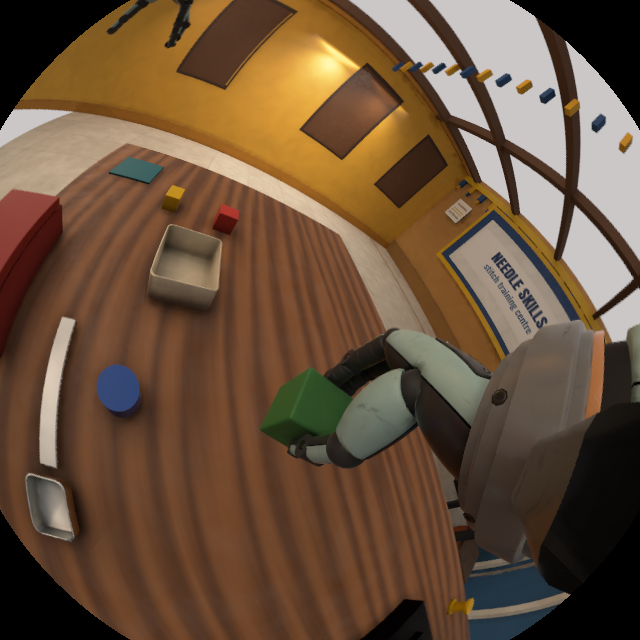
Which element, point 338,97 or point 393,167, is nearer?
point 338,97

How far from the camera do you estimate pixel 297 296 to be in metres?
0.480

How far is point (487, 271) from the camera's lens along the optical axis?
11.193 ft

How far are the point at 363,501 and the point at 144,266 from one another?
513 mm

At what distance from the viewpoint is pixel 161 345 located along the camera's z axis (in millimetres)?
233

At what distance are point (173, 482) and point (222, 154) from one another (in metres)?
3.975

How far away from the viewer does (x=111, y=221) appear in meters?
0.244

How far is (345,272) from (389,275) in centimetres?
377.3

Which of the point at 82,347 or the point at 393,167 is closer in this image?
the point at 82,347

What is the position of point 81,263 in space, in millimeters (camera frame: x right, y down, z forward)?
(-343, -81, 183)

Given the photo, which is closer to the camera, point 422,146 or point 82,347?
point 82,347

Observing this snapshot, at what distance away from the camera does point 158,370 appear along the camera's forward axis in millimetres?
215

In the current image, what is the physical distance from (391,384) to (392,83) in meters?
4.598

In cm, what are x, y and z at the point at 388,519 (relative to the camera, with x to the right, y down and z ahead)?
(12.5, 36.3, 28.0)

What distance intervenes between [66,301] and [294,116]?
3956 millimetres

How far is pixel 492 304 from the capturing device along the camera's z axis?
3290 millimetres

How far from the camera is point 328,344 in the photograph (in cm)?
45.7

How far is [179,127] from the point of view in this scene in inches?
79.55

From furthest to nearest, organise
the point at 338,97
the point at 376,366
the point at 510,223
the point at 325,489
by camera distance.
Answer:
the point at 510,223, the point at 338,97, the point at 325,489, the point at 376,366

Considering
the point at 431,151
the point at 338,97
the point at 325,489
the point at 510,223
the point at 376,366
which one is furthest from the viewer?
the point at 431,151

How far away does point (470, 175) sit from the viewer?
3.815 metres

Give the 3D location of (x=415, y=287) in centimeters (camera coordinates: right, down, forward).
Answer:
(217.5, -74.0, 476.1)

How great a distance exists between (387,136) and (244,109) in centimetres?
253.0
